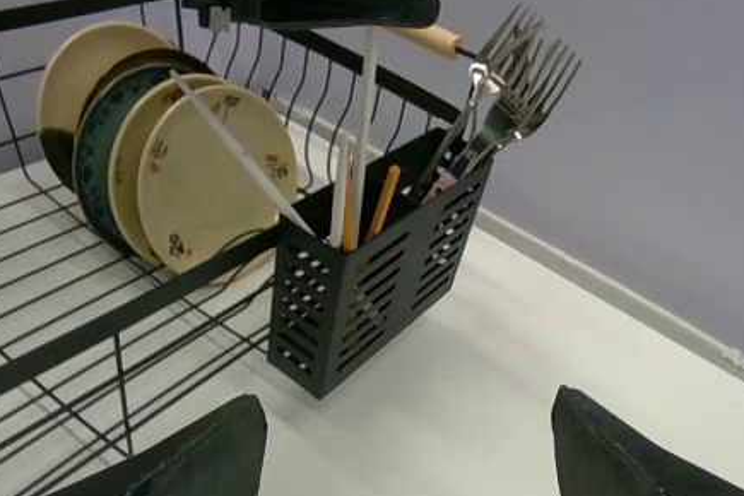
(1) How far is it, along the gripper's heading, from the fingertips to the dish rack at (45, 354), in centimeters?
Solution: 9.1 cm.
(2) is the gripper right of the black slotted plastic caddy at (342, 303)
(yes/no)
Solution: Yes.
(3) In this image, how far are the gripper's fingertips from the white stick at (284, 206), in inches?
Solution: The fingertips are 9.0 in from the white stick at (284, 206).
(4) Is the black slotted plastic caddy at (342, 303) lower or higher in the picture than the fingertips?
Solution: In the picture, the black slotted plastic caddy at (342, 303) appears higher than the fingertips.
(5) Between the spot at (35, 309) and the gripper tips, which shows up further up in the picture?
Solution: The spot at (35, 309) is further up in the picture.
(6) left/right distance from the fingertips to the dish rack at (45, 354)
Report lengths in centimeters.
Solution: Something like 15.7 cm to the left.
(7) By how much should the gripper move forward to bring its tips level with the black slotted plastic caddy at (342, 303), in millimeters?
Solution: I'd say 165 mm.
